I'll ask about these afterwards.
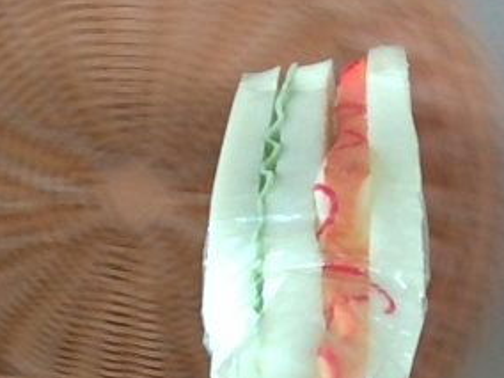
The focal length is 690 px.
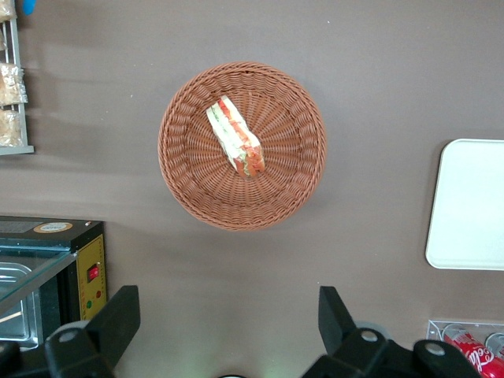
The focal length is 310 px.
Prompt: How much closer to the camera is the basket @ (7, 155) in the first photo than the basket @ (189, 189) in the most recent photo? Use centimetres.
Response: 25.6 cm.

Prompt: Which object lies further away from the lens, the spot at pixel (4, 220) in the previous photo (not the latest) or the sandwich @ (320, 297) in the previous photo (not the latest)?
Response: The spot at pixel (4, 220) in the previous photo (not the latest).

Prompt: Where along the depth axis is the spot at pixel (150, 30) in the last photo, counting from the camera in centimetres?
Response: 54.7 cm.

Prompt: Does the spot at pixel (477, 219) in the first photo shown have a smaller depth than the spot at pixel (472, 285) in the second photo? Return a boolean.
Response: True

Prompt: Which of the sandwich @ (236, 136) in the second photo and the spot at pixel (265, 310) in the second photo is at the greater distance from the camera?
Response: The spot at pixel (265, 310) in the second photo.

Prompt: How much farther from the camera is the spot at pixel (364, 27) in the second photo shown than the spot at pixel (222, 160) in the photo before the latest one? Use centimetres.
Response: 38.9 cm.

